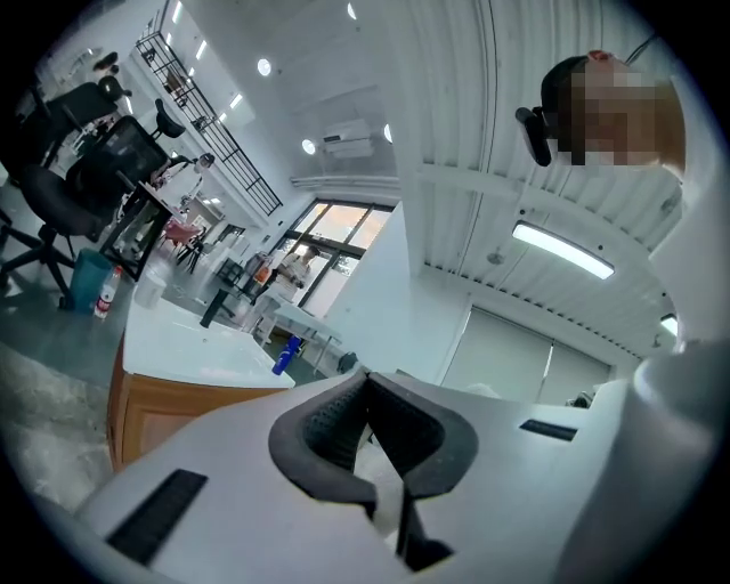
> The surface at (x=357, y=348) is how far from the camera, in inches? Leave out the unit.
130.0
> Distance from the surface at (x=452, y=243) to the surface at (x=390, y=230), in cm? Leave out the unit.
186.8
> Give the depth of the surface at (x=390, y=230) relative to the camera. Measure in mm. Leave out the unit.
4229
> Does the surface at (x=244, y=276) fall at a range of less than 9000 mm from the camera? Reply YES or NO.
YES
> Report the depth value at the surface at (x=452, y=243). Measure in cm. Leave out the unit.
271.4
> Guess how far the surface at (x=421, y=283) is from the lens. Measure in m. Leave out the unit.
3.568
